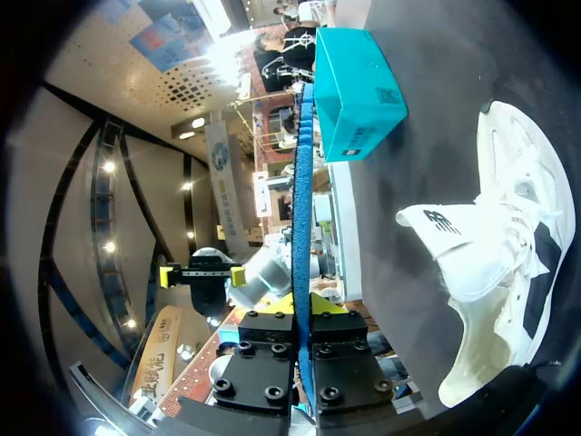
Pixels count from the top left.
Report the depth value at the spot at (201, 215). Use m. Number only.
Answer:
7.66
Report the depth value at the spot at (348, 382). Use m. Number only.
Answer:
0.05
Report the depth value at the spot at (260, 133). Use m. Number only.
Answer:
6.08
